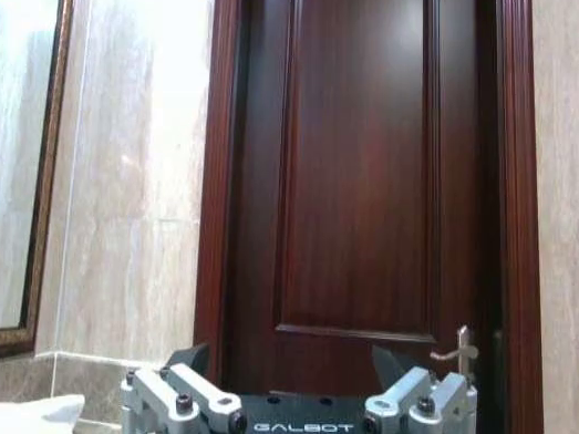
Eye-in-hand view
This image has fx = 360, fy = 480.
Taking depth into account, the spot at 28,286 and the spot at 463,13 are 129.0 centimeters apart.
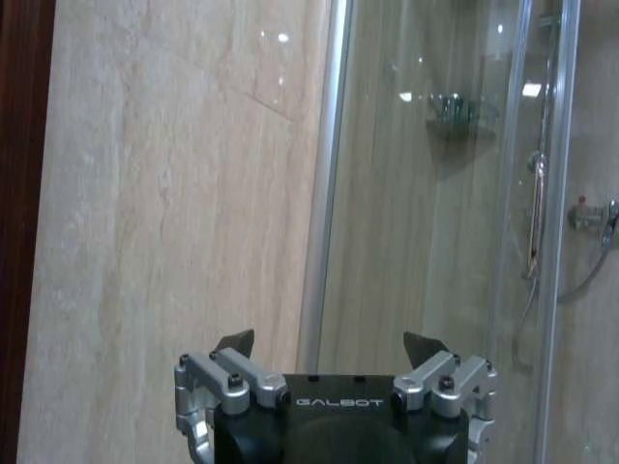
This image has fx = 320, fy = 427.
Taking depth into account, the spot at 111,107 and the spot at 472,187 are 59.0 centimeters apart.
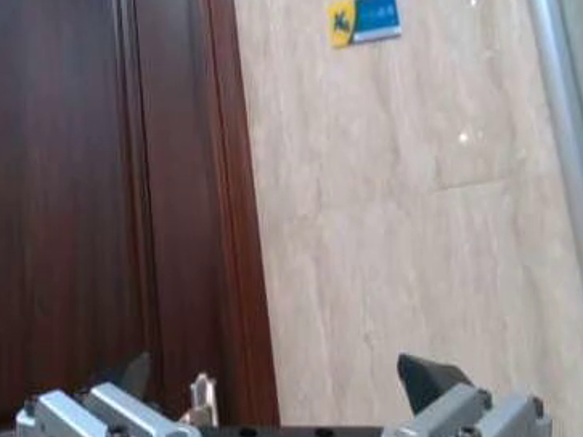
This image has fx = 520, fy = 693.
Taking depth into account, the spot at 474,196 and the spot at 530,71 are 19.9 centimeters apart.
